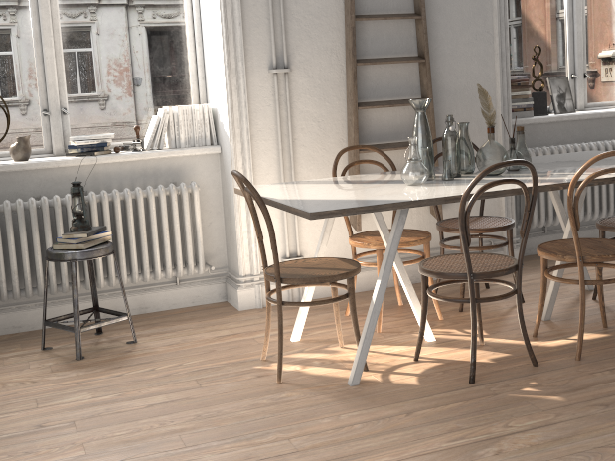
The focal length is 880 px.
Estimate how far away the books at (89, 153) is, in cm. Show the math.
Edge pixels: (67, 155), (111, 152)
True size ≈ 25.3 cm
Size in pixels = √((111 - 67)² + (155 - 152)²) = 44 px
Depth = focal length · true size / size in pixels = 880 · 25.3 / 44 = 506.0 cm
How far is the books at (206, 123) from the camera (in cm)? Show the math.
Edge pixels: (205, 104), (209, 145)
True size ≈ 24.6 cm
Size in pixels = √((209 - 205)² + (145 - 104)²) = 41 px
Depth = focal length · true size / size in pixels = 880 · 24.6 / 41 = 528.0 cm
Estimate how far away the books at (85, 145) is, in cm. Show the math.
Edge pixels: (67, 147), (109, 144)
True size ≈ 24.3 cm
Size in pixels = √((109 - 67)² + (147 - 144)²) = 42 px
Depth = focal length · true size / size in pixels = 880 · 24.3 / 42 = 509.1 cm
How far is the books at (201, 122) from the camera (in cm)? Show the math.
Edge pixels: (200, 104), (204, 146)
True size ≈ 25.1 cm
Size in pixels = √((204 - 200)² + (146 - 104)²) = 42 px
Depth = focal length · true size / size in pixels = 880 · 25.1 / 42 = 525.9 cm
